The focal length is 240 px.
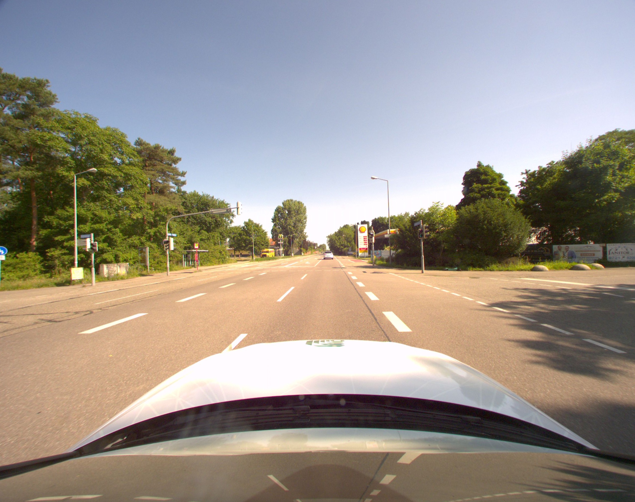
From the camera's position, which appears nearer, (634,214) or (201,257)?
(634,214)

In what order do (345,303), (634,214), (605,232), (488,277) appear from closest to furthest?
(345,303) < (488,277) < (634,214) < (605,232)

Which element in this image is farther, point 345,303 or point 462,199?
point 462,199

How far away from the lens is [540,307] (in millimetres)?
5803

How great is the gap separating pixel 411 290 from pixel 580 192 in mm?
18176

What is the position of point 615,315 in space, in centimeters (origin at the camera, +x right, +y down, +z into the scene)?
(630, 138, 509)

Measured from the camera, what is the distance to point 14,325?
19.0ft

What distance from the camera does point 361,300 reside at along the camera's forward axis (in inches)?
285

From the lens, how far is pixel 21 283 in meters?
16.4

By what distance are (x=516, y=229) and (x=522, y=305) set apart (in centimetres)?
1305

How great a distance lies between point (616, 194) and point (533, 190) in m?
6.64

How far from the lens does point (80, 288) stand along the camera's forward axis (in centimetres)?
1493

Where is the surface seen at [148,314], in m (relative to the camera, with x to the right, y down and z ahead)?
(-4.40, 1.62, 6.03)

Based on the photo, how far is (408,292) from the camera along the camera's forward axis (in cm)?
833

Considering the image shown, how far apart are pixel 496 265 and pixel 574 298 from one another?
10676 mm

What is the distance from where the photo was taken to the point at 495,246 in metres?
16.7

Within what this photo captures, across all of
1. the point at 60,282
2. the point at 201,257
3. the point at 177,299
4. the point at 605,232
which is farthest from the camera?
the point at 201,257

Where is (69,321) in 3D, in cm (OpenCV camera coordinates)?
(-610, 172, 574)

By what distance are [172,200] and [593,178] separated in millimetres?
41467

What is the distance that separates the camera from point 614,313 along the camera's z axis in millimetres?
5157

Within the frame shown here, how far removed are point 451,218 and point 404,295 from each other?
1453cm

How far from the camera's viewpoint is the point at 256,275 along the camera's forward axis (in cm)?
1600

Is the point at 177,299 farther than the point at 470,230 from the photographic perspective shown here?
No
